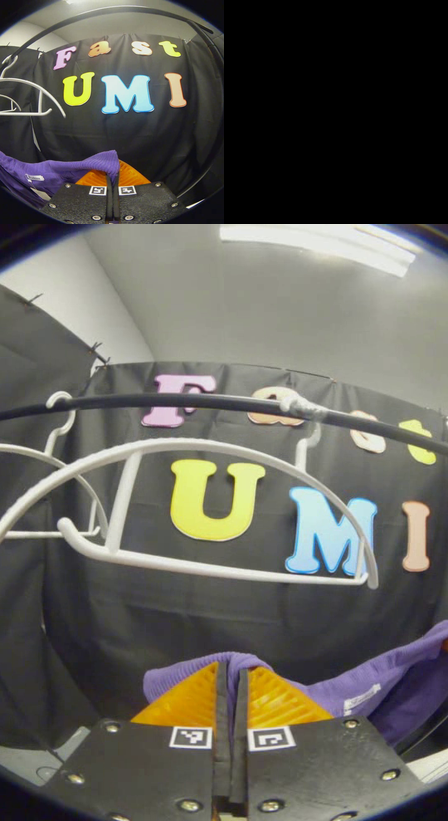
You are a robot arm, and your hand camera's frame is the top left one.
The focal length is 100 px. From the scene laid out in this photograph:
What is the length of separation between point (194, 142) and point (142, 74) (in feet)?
2.526

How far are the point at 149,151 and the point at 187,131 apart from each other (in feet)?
1.241

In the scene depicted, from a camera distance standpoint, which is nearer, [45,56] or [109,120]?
[109,120]

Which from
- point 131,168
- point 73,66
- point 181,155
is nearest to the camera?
point 131,168

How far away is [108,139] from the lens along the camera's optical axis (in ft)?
2.171

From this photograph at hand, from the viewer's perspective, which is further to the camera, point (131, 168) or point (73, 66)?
point (73, 66)

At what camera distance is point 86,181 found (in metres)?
0.076

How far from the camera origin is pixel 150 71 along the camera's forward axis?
2.222 feet

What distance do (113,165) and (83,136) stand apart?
63.6 centimetres

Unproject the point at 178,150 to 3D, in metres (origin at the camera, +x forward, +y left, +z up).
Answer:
(0.636, -0.559, -0.364)

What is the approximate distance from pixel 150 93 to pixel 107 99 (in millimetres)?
310

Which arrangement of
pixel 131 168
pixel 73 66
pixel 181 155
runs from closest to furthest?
pixel 131 168, pixel 181 155, pixel 73 66

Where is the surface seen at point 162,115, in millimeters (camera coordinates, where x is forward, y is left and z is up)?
(640, -355, -25)

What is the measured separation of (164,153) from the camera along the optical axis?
0.633m

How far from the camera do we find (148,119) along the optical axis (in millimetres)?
648

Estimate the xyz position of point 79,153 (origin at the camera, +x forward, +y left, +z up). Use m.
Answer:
(0.682, 0.256, -0.361)

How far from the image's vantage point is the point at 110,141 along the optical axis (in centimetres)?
65.9

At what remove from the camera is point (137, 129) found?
2.129ft

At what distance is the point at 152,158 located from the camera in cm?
63.4

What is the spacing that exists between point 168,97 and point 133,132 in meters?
0.382

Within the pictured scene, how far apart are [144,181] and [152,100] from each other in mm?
658

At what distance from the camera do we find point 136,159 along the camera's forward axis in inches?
24.98

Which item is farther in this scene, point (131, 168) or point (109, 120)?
point (109, 120)
